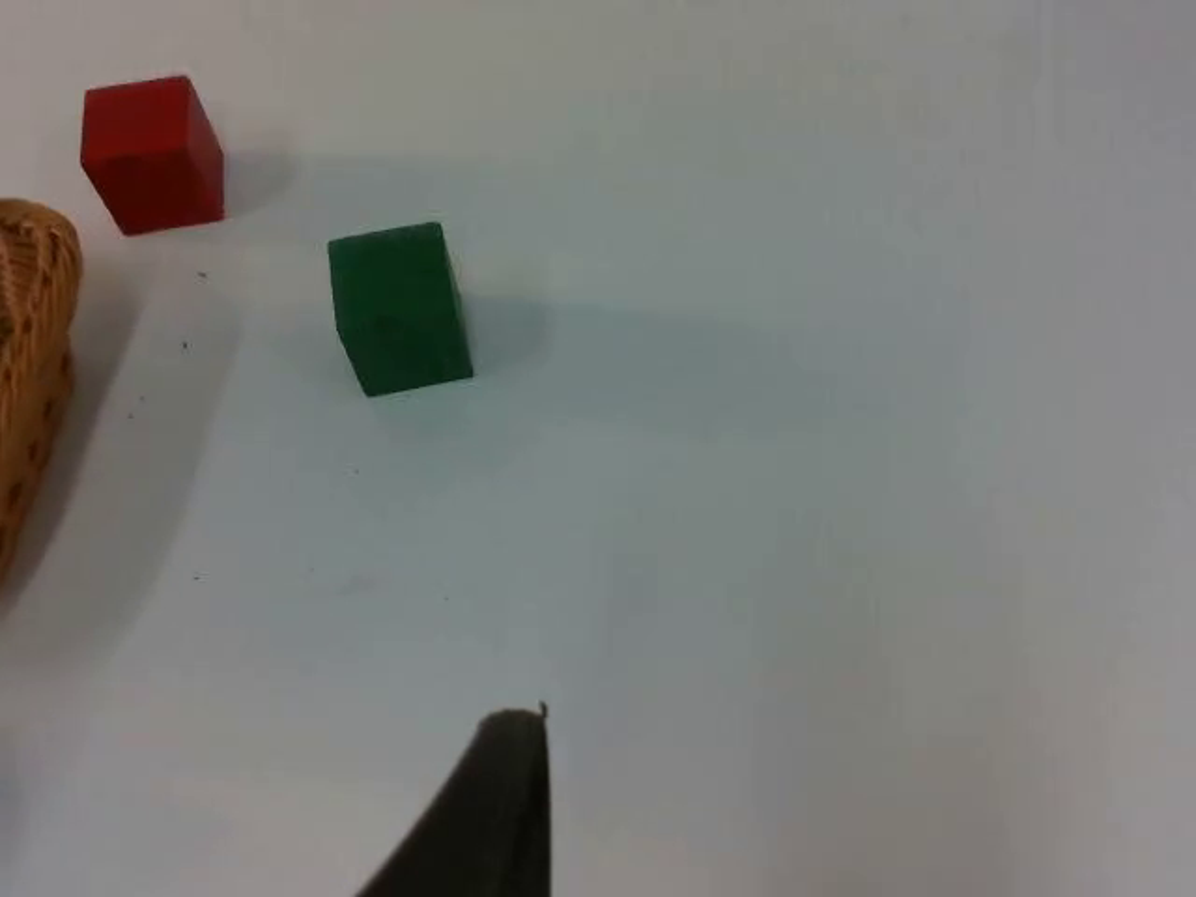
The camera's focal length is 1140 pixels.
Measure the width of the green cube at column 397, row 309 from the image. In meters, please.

0.050 m

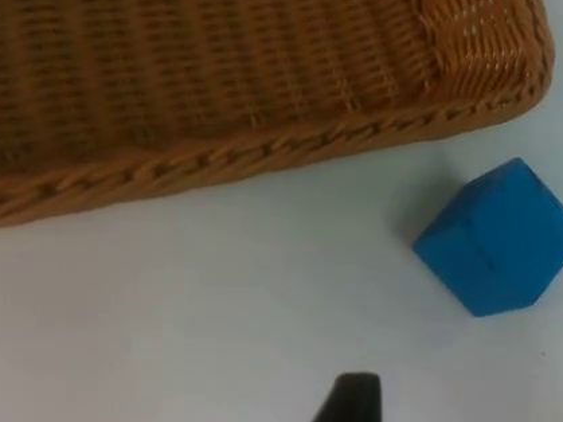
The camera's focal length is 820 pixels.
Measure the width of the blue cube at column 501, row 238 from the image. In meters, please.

0.068 m

